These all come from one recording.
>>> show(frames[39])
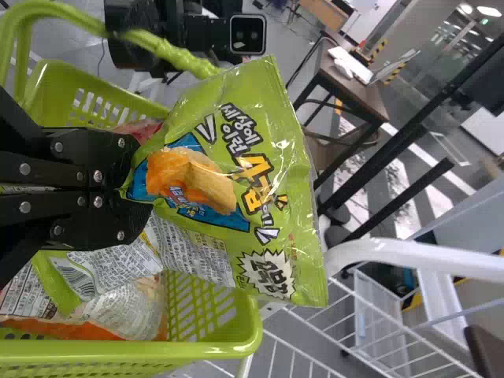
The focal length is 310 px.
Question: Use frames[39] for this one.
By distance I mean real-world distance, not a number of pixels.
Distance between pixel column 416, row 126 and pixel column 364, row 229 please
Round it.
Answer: 0.7 m

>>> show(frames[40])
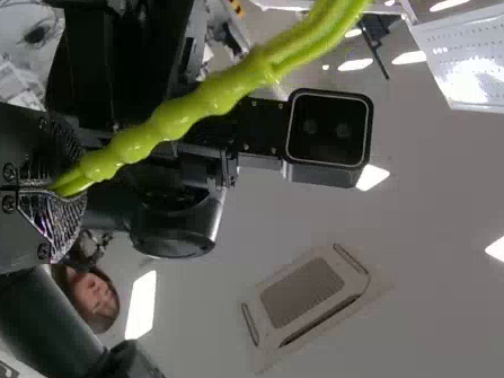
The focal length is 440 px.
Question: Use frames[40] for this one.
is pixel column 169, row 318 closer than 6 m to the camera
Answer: yes

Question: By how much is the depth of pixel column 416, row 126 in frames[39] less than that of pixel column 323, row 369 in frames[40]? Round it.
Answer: 0.6 m

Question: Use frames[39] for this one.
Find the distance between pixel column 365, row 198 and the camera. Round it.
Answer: 2.9 m

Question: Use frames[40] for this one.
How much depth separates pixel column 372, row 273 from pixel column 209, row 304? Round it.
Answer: 0.7 m

